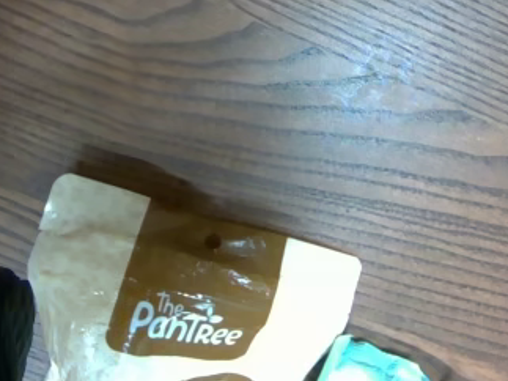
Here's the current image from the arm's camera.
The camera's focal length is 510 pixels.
<question>In the gripper's frame, where vertically is the packet at pixel (194, 304) compared with the gripper's line of pointing?</question>
<answer>down by 103 millimetres</answer>
<question>How far forward must the end effector still travel before its fingertips come level with the packet at pixel (194, 304)?</question>
<answer>97 millimetres</answer>
<question>By how much, and which way, is the packet at pixel (194, 304) off to the side of the gripper?</question>
<answer>left by 32 millimetres</answer>
